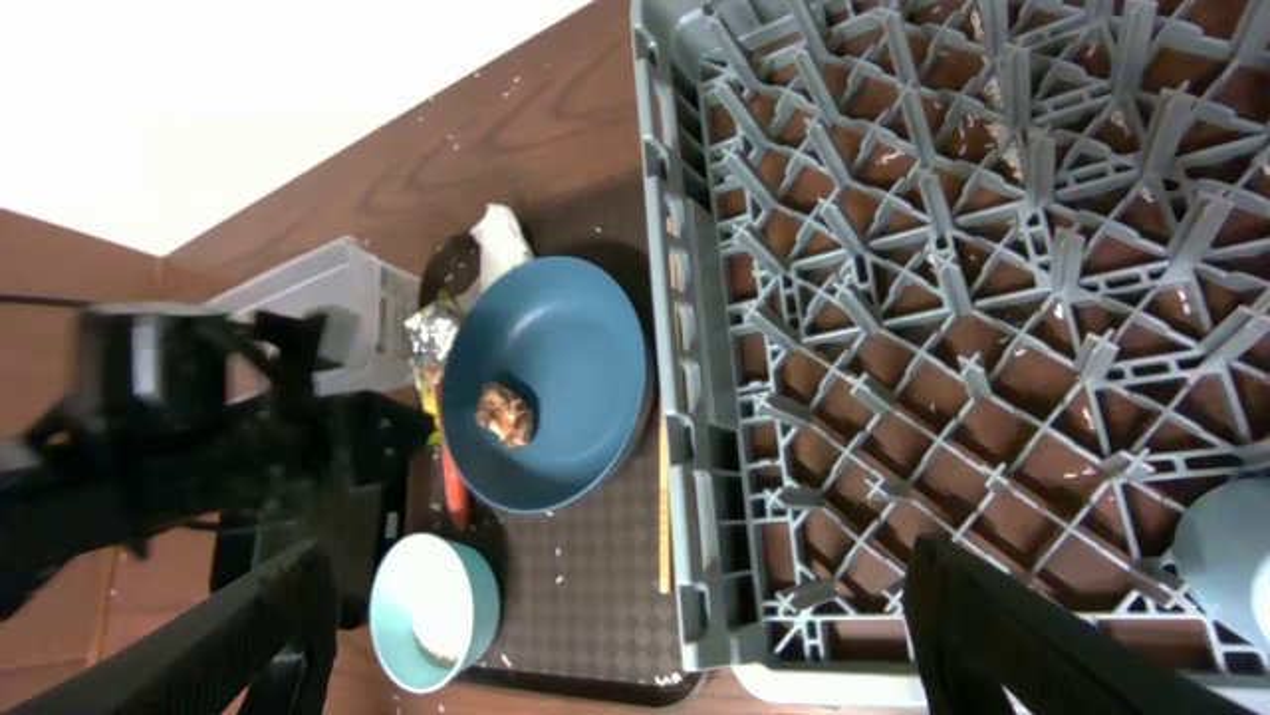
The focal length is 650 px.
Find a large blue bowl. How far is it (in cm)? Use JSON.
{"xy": [548, 340], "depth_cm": 56.1}
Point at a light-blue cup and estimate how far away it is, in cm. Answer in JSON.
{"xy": [433, 576], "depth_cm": 54.9}
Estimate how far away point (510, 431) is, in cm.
54.0
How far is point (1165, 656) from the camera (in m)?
0.31
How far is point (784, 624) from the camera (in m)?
0.40
